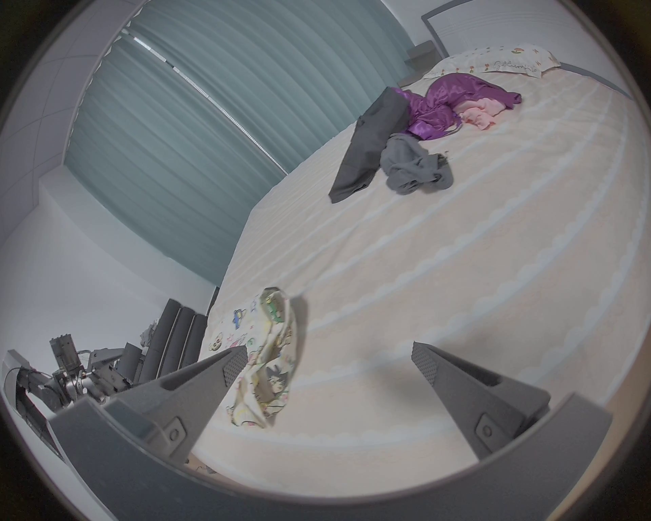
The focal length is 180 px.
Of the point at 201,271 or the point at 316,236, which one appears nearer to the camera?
the point at 316,236

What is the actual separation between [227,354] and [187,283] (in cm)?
238.4

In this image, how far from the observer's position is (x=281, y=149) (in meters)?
1.276

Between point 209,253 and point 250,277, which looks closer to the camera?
point 250,277

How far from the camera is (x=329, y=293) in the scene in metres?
0.270

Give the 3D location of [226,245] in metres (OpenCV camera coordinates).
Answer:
(-1.130, -0.172, 1.845)

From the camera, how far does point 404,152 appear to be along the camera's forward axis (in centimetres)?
28.0

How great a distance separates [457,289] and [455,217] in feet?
0.335

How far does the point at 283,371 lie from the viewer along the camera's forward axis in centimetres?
20.9

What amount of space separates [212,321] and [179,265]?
1.881 metres

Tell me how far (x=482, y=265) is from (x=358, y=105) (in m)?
1.622

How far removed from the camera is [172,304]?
4.921ft

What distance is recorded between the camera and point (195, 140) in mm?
1064

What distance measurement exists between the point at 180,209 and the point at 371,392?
6.812ft

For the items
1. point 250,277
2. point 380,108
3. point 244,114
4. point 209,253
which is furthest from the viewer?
point 209,253

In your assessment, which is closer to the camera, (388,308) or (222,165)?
(388,308)

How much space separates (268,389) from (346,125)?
5.514 feet

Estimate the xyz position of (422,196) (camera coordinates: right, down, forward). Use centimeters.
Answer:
(16.0, -10.4, 25.5)

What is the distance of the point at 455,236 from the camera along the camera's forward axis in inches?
7.23

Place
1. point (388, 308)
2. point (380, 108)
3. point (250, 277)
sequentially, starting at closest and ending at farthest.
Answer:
1. point (388, 308)
2. point (380, 108)
3. point (250, 277)

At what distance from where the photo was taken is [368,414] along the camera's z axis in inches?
5.28

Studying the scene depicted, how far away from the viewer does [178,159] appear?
1.117 metres

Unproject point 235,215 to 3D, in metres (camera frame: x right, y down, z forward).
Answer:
(-0.898, -0.459, 1.621)
